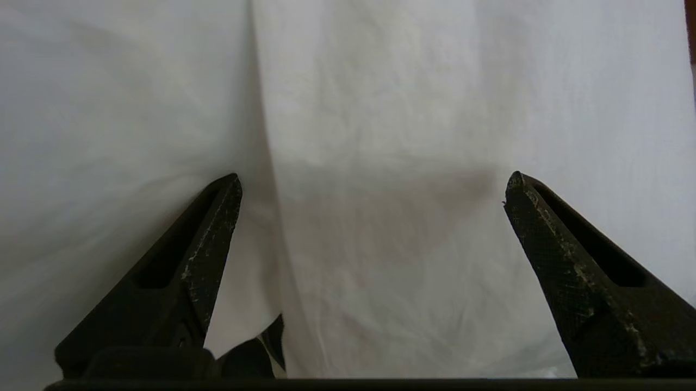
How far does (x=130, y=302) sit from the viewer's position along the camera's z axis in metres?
0.069

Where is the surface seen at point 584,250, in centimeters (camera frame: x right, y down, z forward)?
(5.7, 1.3, 8.5)

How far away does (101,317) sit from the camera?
65 mm

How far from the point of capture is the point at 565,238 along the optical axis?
9.0 cm

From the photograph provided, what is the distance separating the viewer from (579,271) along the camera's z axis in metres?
0.081

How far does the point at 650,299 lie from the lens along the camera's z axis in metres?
0.071

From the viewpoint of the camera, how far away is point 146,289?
7.2 cm

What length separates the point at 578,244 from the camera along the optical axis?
0.087 m

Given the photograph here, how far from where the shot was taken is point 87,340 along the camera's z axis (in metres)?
0.062

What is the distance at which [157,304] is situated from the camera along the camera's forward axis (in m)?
0.069

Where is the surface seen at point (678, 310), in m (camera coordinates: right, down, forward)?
(0.065, 0.023, 0.069)

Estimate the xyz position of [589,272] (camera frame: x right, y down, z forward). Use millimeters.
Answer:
(54, 17, 79)
